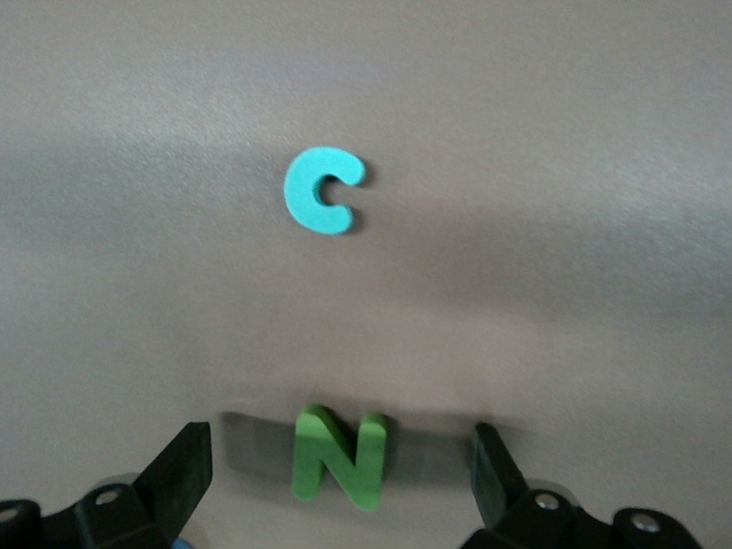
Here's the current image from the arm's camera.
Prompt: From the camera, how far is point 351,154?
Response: 12.6 centimetres

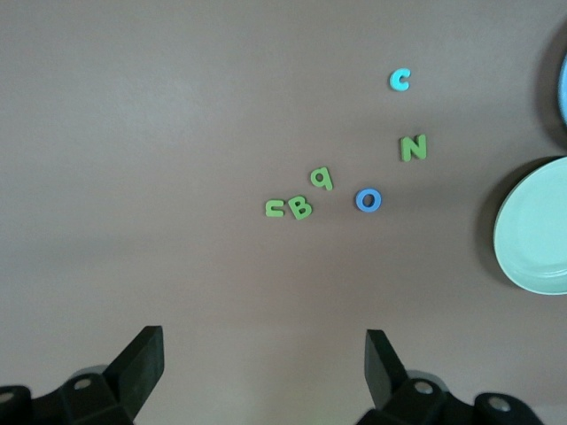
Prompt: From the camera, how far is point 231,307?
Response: 52.4 centimetres

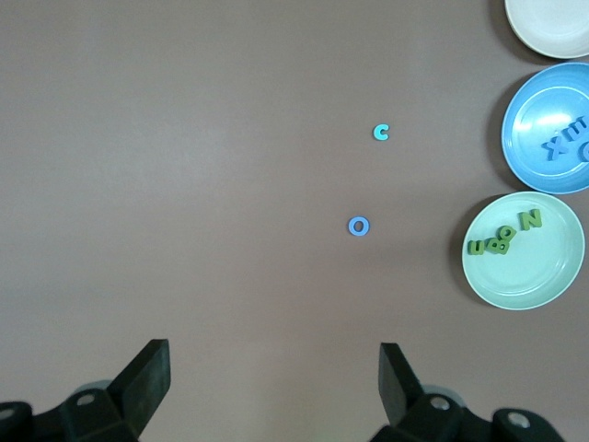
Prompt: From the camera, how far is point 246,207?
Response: 60.0 centimetres

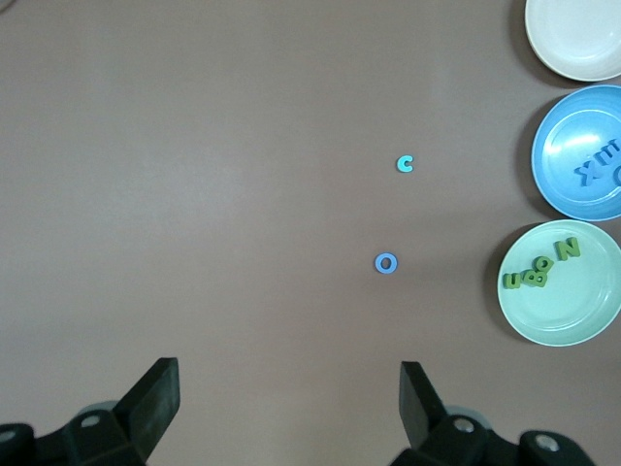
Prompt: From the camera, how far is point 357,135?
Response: 57.7 centimetres

